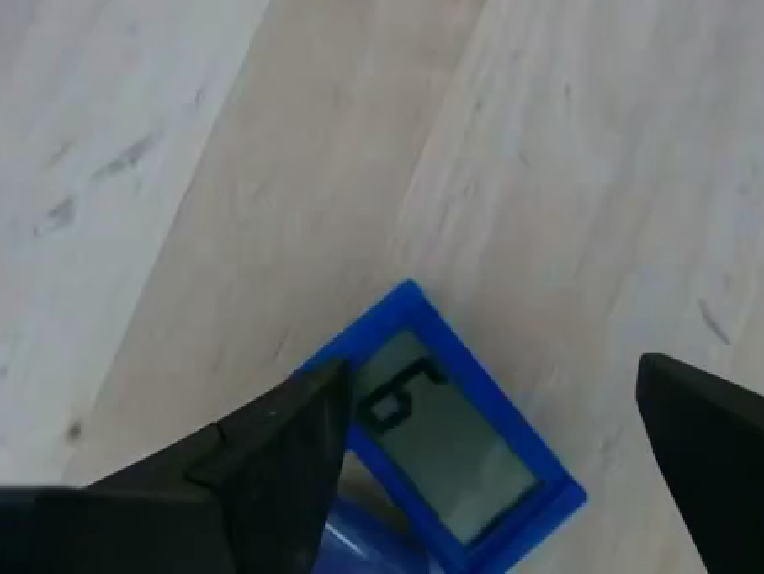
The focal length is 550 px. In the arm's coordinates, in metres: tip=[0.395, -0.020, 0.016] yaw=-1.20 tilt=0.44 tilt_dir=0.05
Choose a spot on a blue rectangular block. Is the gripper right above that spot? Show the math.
Blue rectangular block: pixel (463, 448)
Going straight down, the gripper lands at: (482, 367)
Offset right in the image ≈ -0.004 m
Offset up in the image ≈ -0.017 m
Image right, in the arm's axes = (cos(yaw), sin(yaw)) = (cos(-1.20), sin(-1.20)) = (0.362, -0.932)
Image up, in the arm's axes = (-sin(yaw), cos(yaw)) = (0.932, 0.362)
Move = offset right × image right + offset up × image up = -0.004 × (0.362, -0.932) + (-0.017) × (0.932, 0.362) = (-0.017, -0.002) m
Goal = tip + move = (0.395, -0.020) + (-0.017, -0.002) = (0.378, -0.022) m
Length of the move = √((-0.017)² + (-0.002)²) = 0.017 m
Lined up (within 0.02 m)? 0.017 < 0.02, so yes
